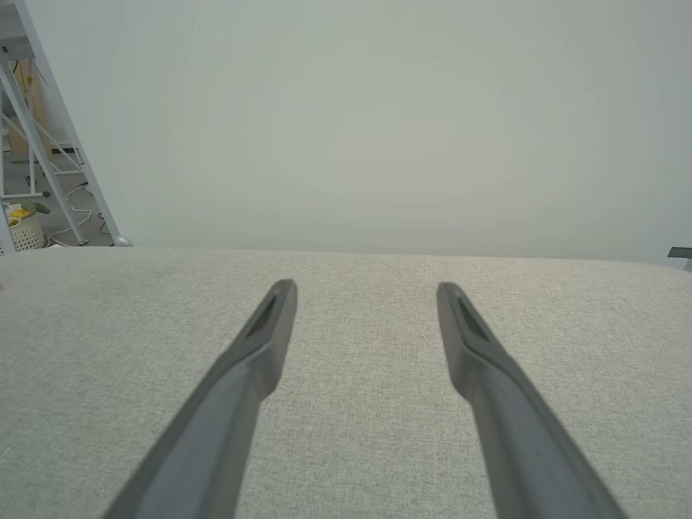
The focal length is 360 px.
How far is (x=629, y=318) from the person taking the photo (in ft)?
1.109

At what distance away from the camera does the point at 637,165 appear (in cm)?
52.6

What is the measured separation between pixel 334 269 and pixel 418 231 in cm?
27.7

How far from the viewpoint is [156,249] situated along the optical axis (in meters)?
0.542

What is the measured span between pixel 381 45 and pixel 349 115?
114mm

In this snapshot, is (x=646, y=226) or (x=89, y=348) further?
(x=646, y=226)

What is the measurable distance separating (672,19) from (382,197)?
1.544 ft

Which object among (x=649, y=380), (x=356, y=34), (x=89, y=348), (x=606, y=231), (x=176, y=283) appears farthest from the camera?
(x=606, y=231)

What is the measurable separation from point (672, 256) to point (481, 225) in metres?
0.335

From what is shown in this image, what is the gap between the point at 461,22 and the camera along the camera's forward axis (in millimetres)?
485

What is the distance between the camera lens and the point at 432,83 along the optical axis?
0.534 meters

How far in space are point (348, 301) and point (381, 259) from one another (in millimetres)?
118

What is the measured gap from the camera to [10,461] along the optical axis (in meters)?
0.245

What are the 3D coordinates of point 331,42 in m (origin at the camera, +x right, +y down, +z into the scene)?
(-0.021, -0.336, 0.538)

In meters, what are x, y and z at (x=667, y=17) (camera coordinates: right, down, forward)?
(0.422, -0.318, 0.425)

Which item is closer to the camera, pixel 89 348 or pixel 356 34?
pixel 89 348

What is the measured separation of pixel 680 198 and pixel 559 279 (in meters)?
0.340

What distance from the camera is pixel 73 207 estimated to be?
1.872m

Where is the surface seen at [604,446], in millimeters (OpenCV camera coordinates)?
(174, 126, 228)

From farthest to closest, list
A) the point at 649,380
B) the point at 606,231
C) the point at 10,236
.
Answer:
the point at 10,236
the point at 606,231
the point at 649,380

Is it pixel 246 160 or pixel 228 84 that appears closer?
pixel 228 84

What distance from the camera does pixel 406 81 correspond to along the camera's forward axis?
21.28 inches

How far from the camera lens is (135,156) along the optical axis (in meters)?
0.736
